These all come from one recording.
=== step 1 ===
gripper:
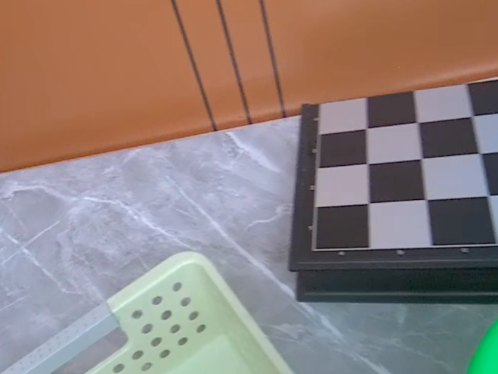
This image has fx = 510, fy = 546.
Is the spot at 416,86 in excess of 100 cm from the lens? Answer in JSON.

{"estimate": false}

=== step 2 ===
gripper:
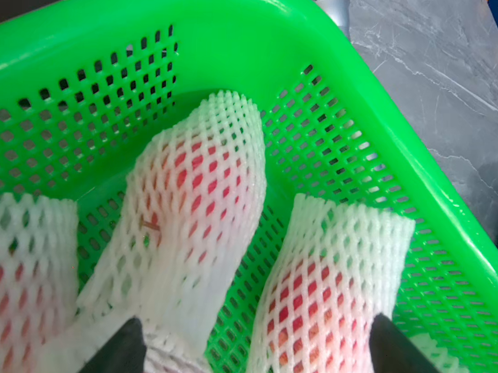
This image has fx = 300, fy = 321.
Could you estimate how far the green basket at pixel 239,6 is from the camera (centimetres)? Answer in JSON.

{"estimate_cm": 13.6}

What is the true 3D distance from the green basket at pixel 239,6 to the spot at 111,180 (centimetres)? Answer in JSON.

{"estimate_cm": 11.7}

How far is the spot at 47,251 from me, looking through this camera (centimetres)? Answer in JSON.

{"estimate_cm": 12.3}

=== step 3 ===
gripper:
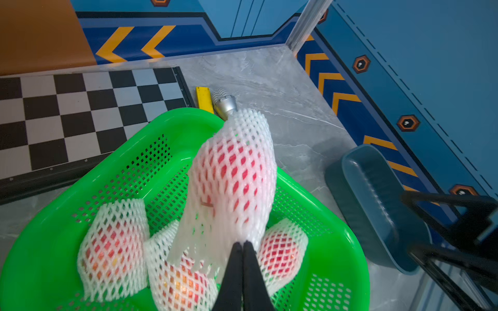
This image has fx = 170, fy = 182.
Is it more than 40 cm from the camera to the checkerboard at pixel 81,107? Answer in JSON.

{"estimate": false}

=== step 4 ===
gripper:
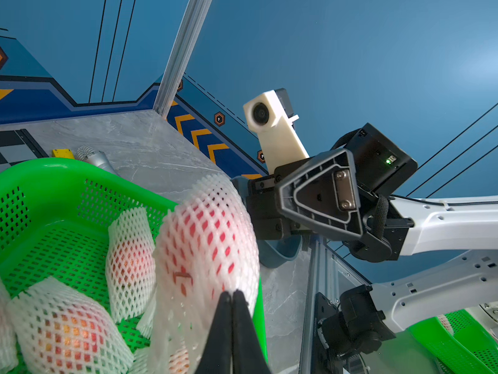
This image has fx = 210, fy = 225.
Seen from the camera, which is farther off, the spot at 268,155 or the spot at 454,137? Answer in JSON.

{"estimate": "spot at 454,137"}

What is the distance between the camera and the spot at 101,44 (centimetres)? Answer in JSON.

{"estimate_cm": 45.9}

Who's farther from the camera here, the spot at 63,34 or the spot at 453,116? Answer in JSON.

{"estimate": "spot at 453,116"}

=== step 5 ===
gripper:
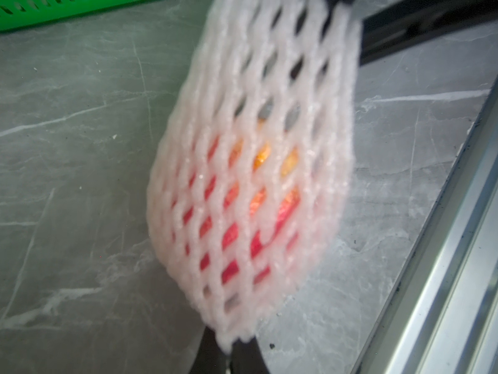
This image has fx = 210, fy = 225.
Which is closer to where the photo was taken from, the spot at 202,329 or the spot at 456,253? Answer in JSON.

{"estimate": "spot at 202,329"}

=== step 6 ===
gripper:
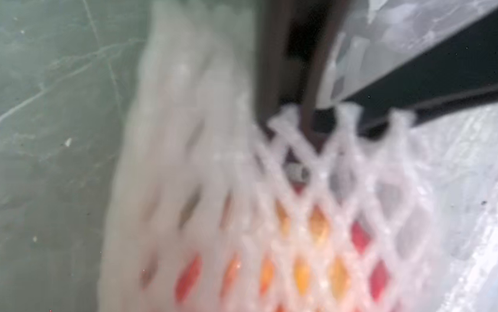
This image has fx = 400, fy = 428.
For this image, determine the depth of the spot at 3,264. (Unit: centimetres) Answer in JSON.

{"estimate_cm": 16.2}

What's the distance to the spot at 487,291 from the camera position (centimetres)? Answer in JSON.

{"estimate_cm": 12.6}

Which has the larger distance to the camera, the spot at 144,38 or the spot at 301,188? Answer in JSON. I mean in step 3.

{"estimate": "spot at 144,38"}

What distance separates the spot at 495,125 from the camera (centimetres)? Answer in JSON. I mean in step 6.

{"estimate_cm": 13.2}

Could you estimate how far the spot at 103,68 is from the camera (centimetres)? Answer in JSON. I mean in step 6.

{"estimate_cm": 16.3}

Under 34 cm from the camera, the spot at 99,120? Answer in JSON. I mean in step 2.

{"estimate": true}

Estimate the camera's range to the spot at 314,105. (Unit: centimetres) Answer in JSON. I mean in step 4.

{"estimate_cm": 61.8}

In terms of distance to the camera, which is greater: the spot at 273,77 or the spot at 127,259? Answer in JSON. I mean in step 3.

{"estimate": "spot at 273,77"}

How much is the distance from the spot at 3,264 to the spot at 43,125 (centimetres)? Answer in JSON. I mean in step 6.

{"estimate_cm": 5.1}

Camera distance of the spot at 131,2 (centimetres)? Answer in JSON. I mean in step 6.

{"estimate_cm": 16.4}

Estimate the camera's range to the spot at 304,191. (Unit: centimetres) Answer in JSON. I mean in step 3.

{"estimate_cm": 27.1}

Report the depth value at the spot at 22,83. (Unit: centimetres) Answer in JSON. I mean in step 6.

{"estimate_cm": 16.9}

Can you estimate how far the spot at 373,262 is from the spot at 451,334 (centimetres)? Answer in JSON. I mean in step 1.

{"estimate_cm": 6.4}

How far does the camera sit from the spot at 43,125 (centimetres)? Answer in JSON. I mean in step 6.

{"estimate_cm": 16.5}

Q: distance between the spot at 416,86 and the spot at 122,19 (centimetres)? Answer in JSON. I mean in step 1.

{"estimate_cm": 27.7}

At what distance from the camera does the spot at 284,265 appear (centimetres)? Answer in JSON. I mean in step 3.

{"estimate_cm": 25.6}

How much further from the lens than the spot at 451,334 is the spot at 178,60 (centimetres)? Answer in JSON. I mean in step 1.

{"estimate_cm": 15.3}

